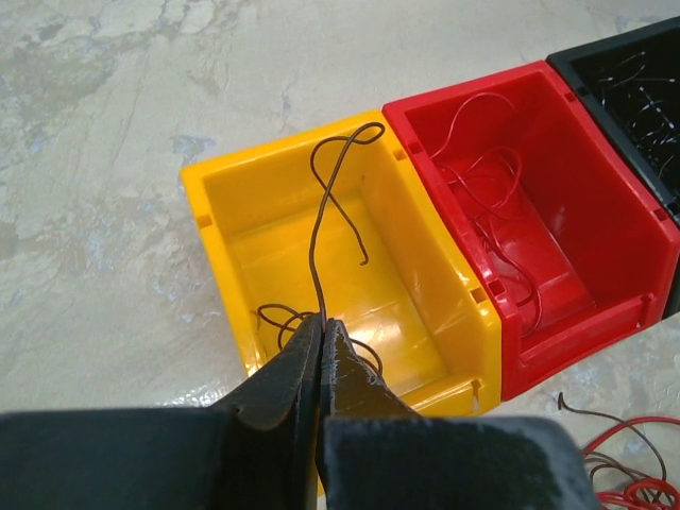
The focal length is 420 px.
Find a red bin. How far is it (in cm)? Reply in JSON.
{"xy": [572, 249], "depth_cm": 29.1}
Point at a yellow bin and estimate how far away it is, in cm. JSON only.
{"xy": [417, 303], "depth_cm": 27.2}
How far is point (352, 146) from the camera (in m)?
0.247
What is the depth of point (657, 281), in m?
0.239
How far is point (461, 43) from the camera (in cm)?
37.6
